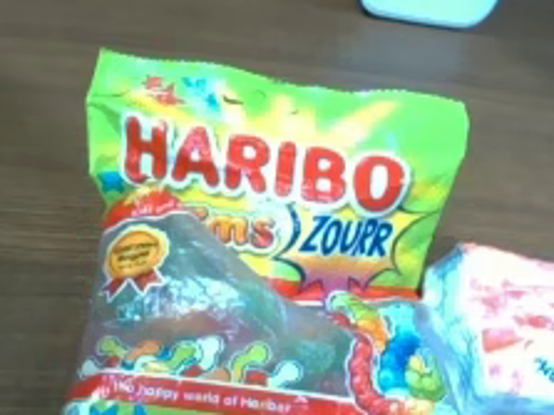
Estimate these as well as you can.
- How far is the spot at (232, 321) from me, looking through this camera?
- The spot at (232, 321) lies at roughly 249 mm from the camera.
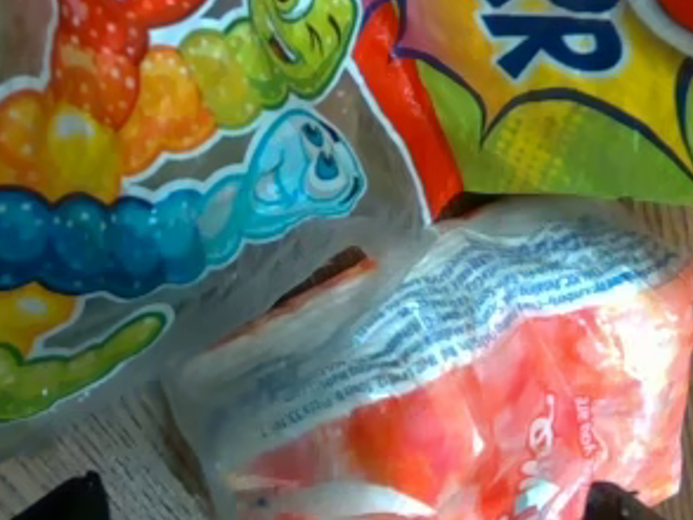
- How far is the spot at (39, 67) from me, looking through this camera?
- The spot at (39, 67) lies at roughly 57 mm from the camera.
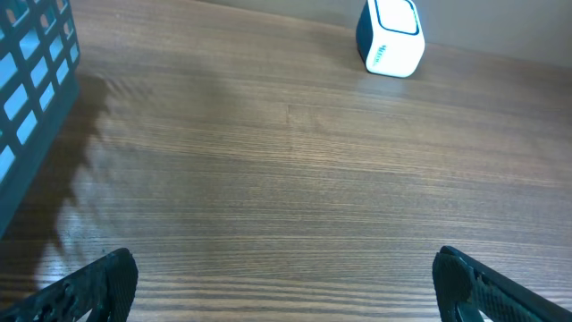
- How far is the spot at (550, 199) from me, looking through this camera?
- The spot at (550, 199) lies at roughly 350 mm from the camera.
